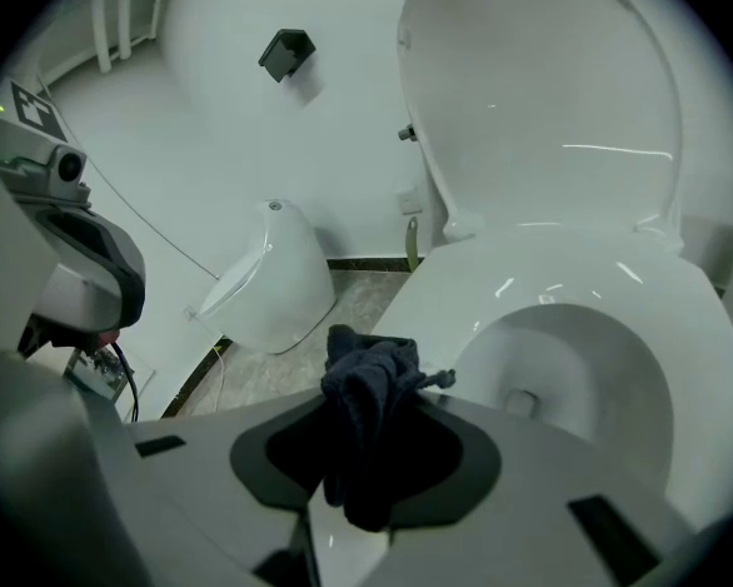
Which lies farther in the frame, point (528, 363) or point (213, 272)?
point (213, 272)

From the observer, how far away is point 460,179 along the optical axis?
22.3 centimetres

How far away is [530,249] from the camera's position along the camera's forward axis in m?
0.162

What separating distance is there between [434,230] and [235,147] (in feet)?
4.580

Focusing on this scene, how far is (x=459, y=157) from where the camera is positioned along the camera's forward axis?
20.6cm

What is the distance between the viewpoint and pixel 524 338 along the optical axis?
9.59 inches

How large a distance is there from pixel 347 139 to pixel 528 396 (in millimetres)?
919

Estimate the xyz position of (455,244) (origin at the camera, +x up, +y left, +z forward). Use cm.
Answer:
(5.6, -10.2, 20.1)

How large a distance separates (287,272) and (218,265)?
2.812ft

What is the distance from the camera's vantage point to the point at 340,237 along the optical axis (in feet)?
3.431

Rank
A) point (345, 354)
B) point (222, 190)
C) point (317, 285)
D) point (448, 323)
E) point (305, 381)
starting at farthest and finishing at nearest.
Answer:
point (222, 190) > point (317, 285) > point (305, 381) > point (448, 323) > point (345, 354)

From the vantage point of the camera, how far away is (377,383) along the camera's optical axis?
86 millimetres

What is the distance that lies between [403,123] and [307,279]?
2.319 feet

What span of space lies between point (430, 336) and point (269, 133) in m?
1.143

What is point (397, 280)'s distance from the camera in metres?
0.944

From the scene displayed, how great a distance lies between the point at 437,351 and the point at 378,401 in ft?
0.327

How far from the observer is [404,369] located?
0.097 m

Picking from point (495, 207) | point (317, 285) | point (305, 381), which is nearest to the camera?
point (495, 207)

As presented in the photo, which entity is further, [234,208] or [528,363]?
[234,208]

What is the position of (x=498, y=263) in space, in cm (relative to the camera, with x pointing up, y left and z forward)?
(3.2, -13.9, 17.5)

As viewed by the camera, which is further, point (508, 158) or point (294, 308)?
point (294, 308)

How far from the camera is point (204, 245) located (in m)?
1.089

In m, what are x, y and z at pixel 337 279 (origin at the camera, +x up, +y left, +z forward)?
(0.089, 0.190, 1.211)
